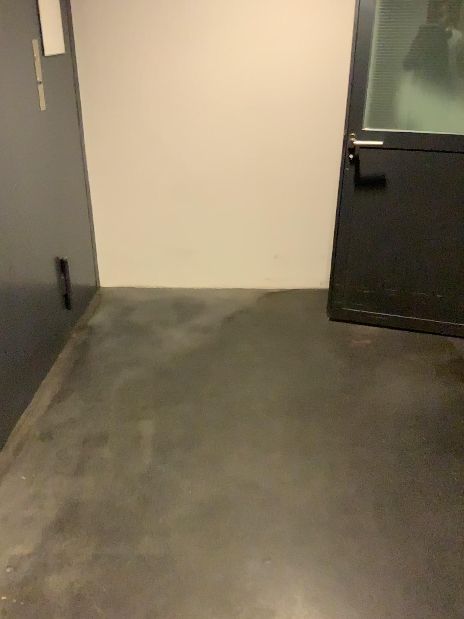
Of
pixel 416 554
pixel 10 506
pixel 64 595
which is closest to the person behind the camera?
pixel 64 595

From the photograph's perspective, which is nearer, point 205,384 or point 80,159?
point 205,384

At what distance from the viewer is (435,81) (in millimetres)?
2633

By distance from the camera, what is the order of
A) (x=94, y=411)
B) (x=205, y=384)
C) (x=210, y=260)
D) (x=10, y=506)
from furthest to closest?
(x=210, y=260), (x=205, y=384), (x=94, y=411), (x=10, y=506)

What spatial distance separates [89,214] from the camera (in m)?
3.48

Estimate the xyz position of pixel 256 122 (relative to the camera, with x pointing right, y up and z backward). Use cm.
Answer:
(14, 106, -327)

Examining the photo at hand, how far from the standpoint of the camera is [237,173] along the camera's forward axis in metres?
3.40

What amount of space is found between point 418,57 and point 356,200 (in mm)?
714

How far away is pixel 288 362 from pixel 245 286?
3.06 ft

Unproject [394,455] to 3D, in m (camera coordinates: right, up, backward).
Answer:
(0.63, -0.56, -2.25)

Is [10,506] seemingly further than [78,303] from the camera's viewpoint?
No

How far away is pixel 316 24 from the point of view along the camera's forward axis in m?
3.04

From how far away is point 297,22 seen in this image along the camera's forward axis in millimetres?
3038

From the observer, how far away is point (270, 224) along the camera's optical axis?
11.6 ft

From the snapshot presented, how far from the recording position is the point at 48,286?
9.01ft

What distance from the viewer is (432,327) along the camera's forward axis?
311 cm

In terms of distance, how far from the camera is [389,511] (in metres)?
1.99

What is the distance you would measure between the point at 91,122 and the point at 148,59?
0.47 m

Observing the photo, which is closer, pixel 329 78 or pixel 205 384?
pixel 205 384

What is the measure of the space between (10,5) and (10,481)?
1.84 m

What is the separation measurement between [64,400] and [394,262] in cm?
179

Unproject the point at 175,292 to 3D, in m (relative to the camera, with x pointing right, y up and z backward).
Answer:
(-0.36, 0.11, -3.67)

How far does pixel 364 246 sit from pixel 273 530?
1661 millimetres
